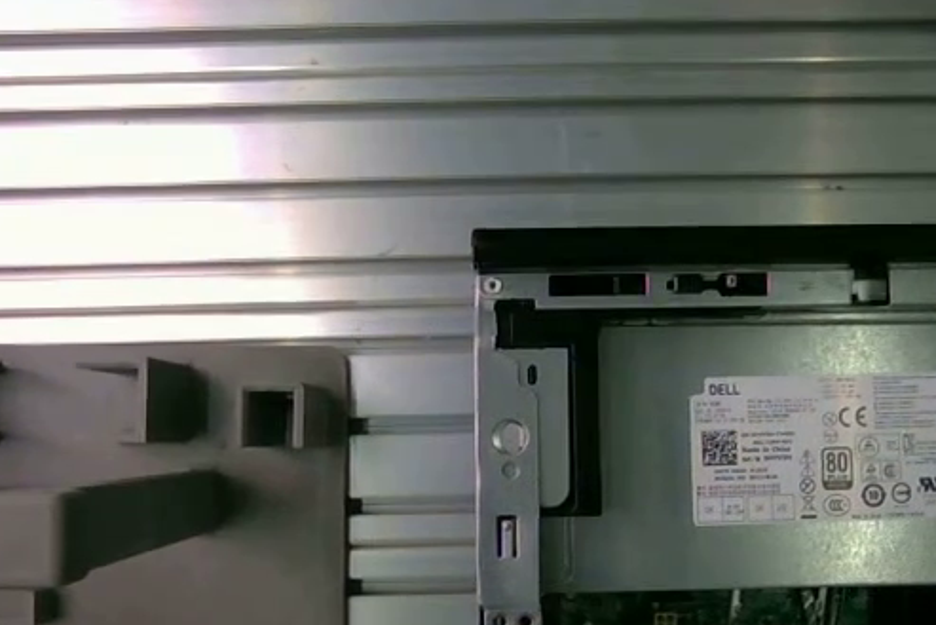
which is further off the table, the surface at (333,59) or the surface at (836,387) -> The surface at (836,387).
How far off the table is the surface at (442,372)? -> Approx. 0.0 in.
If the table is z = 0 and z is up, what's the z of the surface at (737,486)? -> Approx. 6.1 in.
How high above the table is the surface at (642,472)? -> Approx. 6.1 in.
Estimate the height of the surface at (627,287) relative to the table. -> Approx. 6.5 in.
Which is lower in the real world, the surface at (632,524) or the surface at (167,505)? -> The surface at (167,505).
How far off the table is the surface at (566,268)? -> Approx. 6.6 in.
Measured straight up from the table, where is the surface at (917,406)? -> Approx. 6.1 in.
